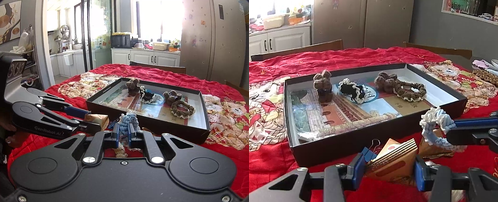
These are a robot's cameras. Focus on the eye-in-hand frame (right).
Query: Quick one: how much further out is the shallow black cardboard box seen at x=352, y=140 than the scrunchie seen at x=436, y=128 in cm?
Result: Depth difference is 3.5 centimetres.
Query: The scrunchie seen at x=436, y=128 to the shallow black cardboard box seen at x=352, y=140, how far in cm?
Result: They're about 10.4 centimetres apart.
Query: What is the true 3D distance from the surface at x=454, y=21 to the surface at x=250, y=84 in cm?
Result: approx 135.3 centimetres
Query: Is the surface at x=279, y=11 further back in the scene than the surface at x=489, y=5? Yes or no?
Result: No
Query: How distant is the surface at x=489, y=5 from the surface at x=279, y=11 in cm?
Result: That's roughly 305.9 centimetres.
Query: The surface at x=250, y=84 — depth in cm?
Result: Roughly 40.4 centimetres.
